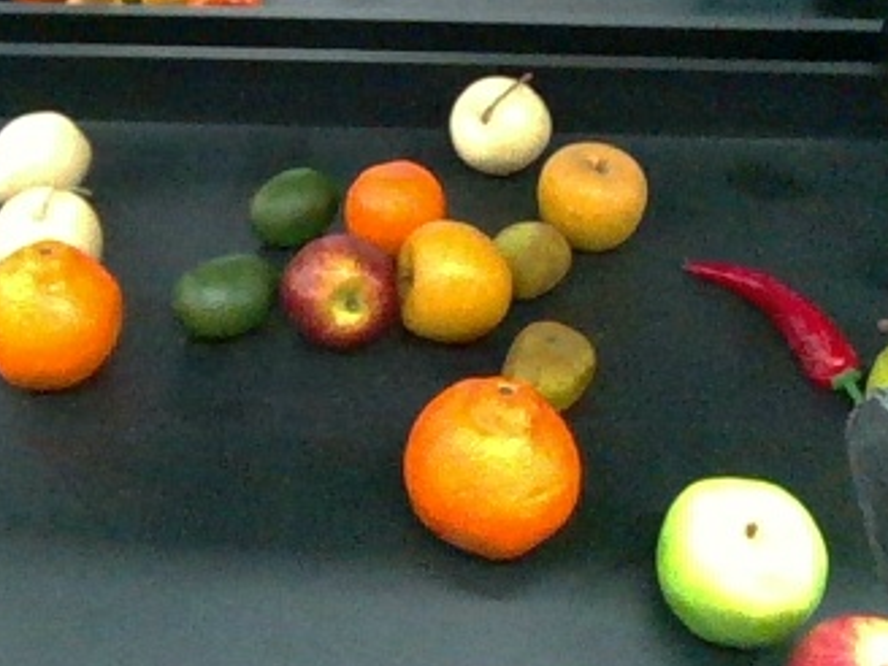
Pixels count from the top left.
> check: width of the green apple near (743, 556) < 3.5cm? (yes/no)
no
> How far is the red chilli near (816, 339) to the green apple near (743, 556)?
26.0cm
> I'd like the distance from the camera to the red chilli near (816, 339).
74.6cm
> What's the depth of the green apple near (743, 556) in this frame?
53.8cm
